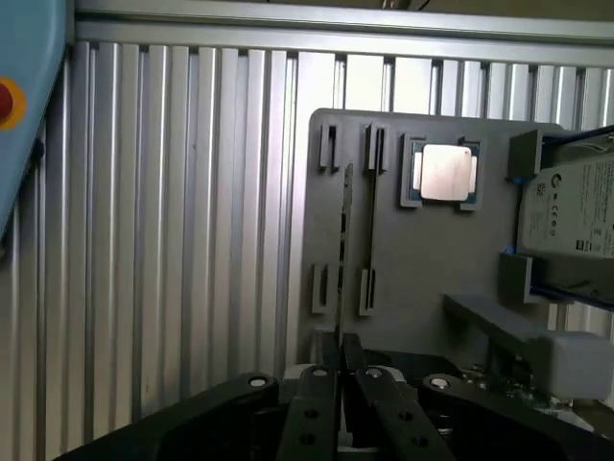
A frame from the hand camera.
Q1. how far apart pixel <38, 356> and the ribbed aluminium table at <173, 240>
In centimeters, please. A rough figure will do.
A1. Roughly 15 cm

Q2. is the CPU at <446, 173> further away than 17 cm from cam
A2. Yes

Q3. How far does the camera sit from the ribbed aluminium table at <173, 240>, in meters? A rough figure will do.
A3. Roughly 0.31 m

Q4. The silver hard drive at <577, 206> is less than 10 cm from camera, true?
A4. No

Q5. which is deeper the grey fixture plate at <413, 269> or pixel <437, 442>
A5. The grey fixture plate at <413, 269>

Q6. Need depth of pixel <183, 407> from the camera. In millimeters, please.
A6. Roughly 88 mm

